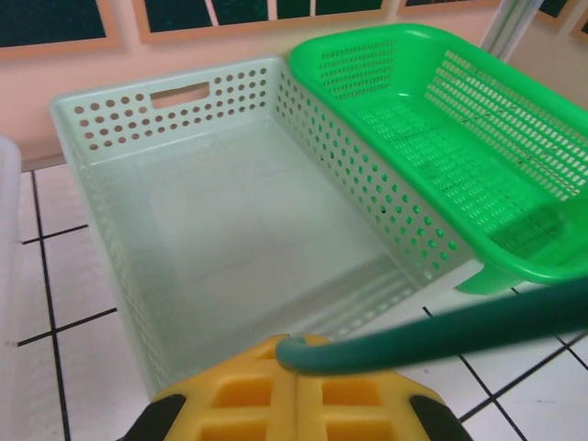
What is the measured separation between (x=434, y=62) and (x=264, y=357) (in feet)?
1.79

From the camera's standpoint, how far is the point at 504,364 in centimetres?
31.2

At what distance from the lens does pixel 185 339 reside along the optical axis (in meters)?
0.29

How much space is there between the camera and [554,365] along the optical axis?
317 millimetres

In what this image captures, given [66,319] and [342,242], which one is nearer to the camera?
[66,319]

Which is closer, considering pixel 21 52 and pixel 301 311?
pixel 301 311

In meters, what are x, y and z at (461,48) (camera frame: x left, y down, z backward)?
(-0.227, -0.233, -0.482)

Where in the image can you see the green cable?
(442, 335)

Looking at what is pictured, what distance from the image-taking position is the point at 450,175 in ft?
1.49

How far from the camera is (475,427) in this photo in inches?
10.94

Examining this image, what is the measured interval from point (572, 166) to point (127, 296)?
0.48 m

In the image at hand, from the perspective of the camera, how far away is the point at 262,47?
0.45 meters

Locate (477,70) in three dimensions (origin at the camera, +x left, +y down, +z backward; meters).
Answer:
(-0.242, -0.199, -0.472)

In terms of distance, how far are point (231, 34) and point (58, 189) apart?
259mm

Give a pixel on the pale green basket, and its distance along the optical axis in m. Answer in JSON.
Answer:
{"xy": [119, 124], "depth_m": 0.388}

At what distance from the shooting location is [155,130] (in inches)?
16.32

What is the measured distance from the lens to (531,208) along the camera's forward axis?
1.419 ft

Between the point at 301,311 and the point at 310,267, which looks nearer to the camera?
the point at 301,311

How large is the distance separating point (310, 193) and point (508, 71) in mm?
292
